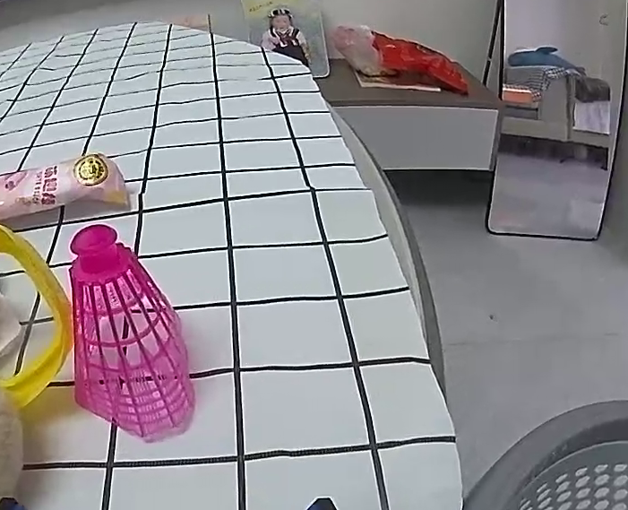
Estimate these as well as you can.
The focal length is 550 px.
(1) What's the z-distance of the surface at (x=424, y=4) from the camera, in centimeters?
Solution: 137
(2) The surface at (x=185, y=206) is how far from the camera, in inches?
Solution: 12
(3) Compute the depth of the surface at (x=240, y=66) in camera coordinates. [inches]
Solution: 18
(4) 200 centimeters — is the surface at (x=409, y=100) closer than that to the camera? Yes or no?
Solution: yes
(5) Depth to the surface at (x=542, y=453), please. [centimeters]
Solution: 21
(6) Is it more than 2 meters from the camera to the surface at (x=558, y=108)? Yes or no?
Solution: no
